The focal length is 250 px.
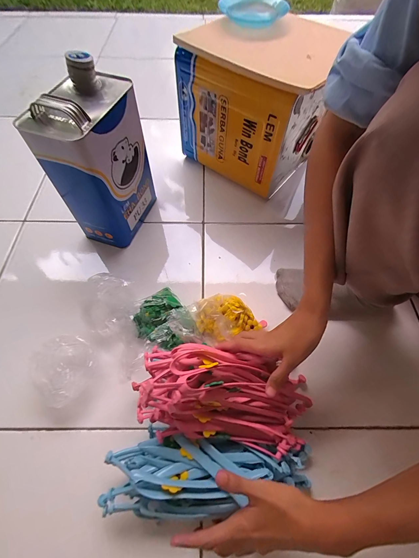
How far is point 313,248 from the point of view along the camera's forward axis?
31.2 centimetres

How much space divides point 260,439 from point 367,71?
16.28 inches

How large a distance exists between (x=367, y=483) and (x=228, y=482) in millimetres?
236

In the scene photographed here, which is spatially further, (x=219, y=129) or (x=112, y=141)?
(x=219, y=129)

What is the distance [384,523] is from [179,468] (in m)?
0.21

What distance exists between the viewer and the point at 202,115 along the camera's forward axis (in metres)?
0.52

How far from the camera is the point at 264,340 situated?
0.33 m

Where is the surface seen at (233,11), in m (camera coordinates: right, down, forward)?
(0.045, -0.489, 0.461)

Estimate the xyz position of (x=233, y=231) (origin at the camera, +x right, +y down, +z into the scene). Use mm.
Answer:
(69, -134, 715)

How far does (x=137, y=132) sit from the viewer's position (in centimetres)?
42.4

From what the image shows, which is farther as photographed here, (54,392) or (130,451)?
(54,392)

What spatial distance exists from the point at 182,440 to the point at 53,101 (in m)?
0.46

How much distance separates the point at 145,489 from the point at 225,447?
106 millimetres

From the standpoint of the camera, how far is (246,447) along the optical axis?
331 mm

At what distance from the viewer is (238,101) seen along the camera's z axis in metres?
0.46

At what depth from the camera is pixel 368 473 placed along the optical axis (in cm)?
35.8

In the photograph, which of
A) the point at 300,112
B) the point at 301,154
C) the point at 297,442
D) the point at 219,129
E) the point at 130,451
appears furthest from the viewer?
the point at 301,154

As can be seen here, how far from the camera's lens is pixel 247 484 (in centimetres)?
26.0

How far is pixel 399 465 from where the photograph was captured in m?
0.36

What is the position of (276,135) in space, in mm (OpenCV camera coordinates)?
(120, -256, 452)

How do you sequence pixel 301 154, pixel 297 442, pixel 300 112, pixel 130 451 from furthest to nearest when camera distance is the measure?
pixel 301 154 > pixel 300 112 > pixel 297 442 > pixel 130 451

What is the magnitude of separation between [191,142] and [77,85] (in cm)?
27.5

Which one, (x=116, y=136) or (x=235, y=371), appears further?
(x=116, y=136)
